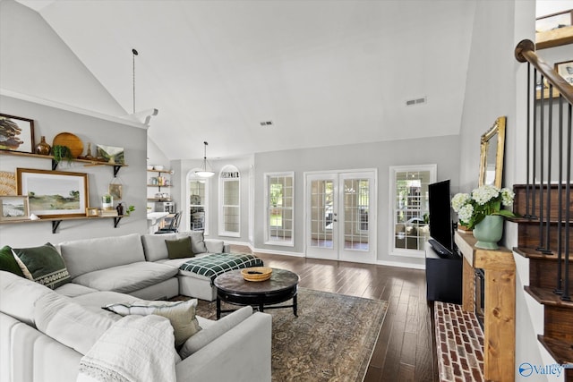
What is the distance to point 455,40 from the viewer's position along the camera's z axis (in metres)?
3.72

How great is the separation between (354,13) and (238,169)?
5.33 meters

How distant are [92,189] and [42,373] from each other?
12.3ft

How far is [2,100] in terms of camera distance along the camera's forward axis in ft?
11.6

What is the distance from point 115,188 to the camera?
15.5 ft

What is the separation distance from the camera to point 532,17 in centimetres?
185

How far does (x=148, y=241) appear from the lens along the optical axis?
4.17 metres

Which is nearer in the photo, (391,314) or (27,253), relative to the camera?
(27,253)

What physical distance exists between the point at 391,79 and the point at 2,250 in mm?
5217

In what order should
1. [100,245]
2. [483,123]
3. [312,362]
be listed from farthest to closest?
[100,245]
[483,123]
[312,362]

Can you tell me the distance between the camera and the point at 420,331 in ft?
9.72

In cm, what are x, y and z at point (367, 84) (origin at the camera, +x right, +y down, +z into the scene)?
(135, -177, 465)

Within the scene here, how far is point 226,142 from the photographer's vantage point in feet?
23.2

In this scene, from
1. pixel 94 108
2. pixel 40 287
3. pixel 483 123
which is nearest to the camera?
pixel 40 287

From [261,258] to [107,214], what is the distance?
3.36m

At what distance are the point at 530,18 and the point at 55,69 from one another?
6250 mm

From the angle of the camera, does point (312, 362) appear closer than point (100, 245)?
Yes

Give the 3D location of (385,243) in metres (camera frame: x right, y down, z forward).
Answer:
(2.08, 1.11, 5.87)

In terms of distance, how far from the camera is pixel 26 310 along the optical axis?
1.57 m

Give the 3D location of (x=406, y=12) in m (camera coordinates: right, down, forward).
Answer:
(1.46, -2.19, 3.42)

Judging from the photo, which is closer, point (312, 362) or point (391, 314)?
point (312, 362)

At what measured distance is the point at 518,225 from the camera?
1737 millimetres

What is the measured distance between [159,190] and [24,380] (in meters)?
7.57
